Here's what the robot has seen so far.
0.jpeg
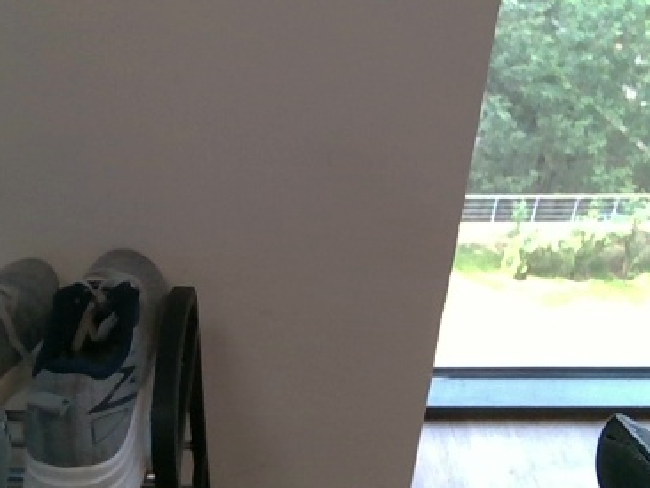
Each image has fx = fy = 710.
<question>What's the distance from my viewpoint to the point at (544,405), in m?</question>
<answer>The z-distance from the camera to the point at (544,405) is 1.286m.</answer>
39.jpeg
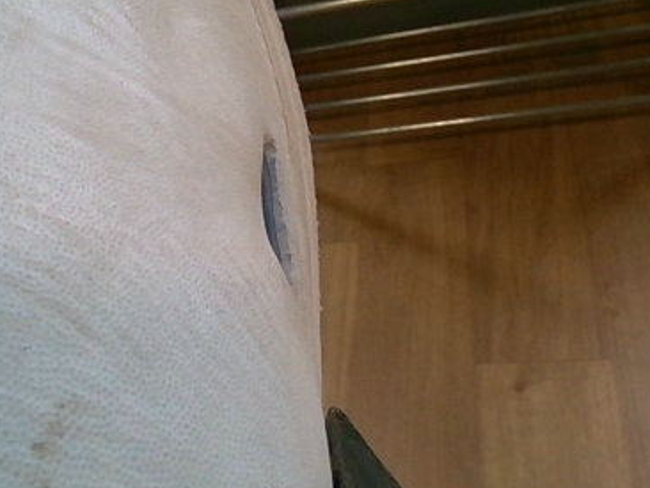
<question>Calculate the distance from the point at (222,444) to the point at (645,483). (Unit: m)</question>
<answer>The 3D distance between the point at (222,444) and the point at (645,483) comes to 0.511m.</answer>
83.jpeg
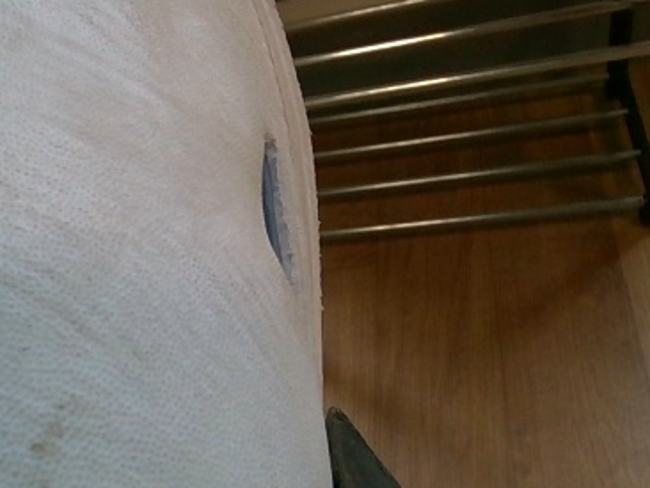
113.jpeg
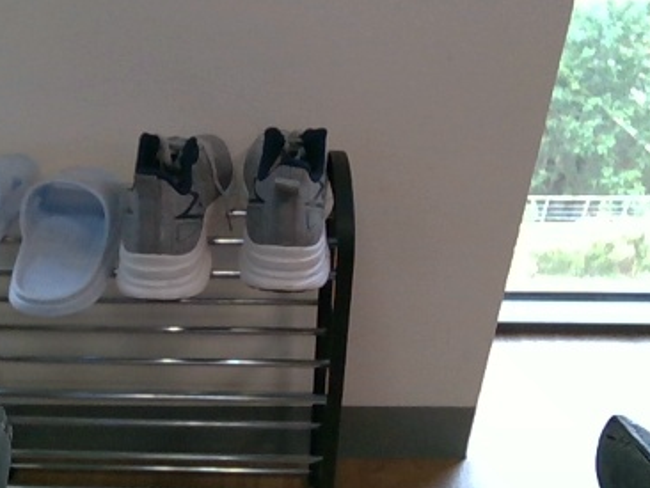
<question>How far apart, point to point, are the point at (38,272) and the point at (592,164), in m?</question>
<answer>The estimated distance from the point at (592,164) to the point at (38,272) is 1.052m.</answer>
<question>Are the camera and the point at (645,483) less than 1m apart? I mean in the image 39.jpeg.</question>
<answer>yes</answer>
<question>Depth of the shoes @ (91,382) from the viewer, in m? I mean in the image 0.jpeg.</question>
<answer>By my estimate, the shoes @ (91,382) are 0.427m from the camera.</answer>
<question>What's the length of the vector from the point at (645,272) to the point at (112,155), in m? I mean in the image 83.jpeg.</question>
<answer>The estimated distance from the point at (112,155) to the point at (645,272) is 0.601m.</answer>
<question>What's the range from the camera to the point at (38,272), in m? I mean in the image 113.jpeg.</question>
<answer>The z-distance from the camera to the point at (38,272) is 0.596m.</answer>
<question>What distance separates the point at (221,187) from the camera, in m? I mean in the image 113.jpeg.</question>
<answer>The point at (221,187) has a depth from the camera of 0.677m.</answer>
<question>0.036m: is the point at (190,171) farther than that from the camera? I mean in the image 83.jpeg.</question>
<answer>yes</answer>
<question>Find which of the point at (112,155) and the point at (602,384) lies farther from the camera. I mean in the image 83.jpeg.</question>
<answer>Of the point at (112,155) and the point at (602,384), the camera is farther from the point at (602,384).</answer>
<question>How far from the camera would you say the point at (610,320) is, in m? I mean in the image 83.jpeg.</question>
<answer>The range from the camera to the point at (610,320) is 0.581m.</answer>
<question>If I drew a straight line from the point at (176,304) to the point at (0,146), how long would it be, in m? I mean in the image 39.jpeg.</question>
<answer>Going straight from the point at (176,304) to the point at (0,146) covers 0.022m.</answer>
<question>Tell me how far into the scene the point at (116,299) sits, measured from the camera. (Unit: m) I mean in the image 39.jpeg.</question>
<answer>The image puts the point at (116,299) at a depth of 0.061m.</answer>
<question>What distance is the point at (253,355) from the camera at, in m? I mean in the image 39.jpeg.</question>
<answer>By my estimate, the point at (253,355) is 0.070m from the camera.</answer>
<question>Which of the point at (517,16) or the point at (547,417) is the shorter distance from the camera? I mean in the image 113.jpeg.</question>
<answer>Of the point at (547,417) and the point at (517,16), the one nearer the lens is the point at (517,16).</answer>
